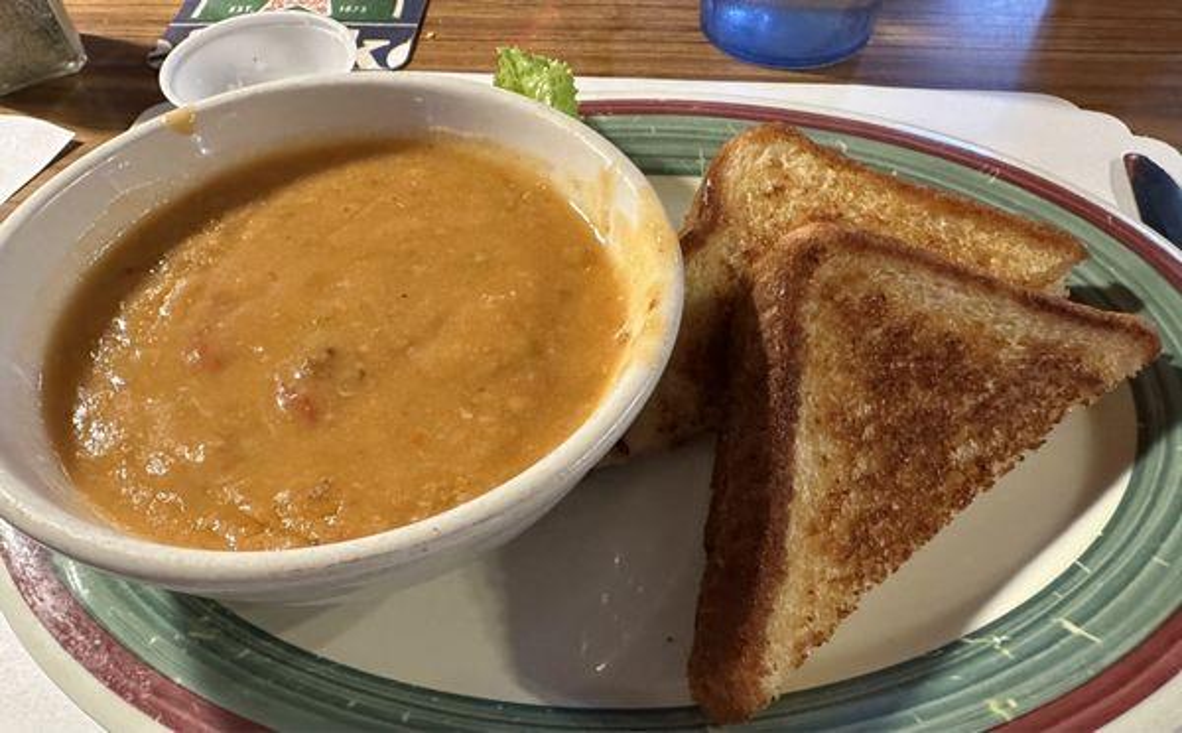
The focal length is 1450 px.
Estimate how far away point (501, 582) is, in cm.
32.5
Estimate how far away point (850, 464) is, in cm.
33.1
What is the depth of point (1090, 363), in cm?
34.3
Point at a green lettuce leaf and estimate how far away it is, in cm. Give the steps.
Pixel: (536, 79)
Opposite edges: (497, 58), (578, 103)
Apparent span = √((578 - 497)² + (103 - 58)²) = 93 px
Physical span ≈ 2.7 cm
Depth = focal length · physical span / apparent span = 1450 · 2.7 / 93 = 42.1 cm
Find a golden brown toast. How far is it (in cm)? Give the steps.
Pixel: (867, 434)
Opposite edges: (690, 686), (997, 280)
Apparent span = √((997 - 690)² + (686 - 280)²) = 509 px
Physical span ≈ 11.8 cm
Depth = focal length · physical span / apparent span = 1450 · 11.8 / 509 = 33.6 cm
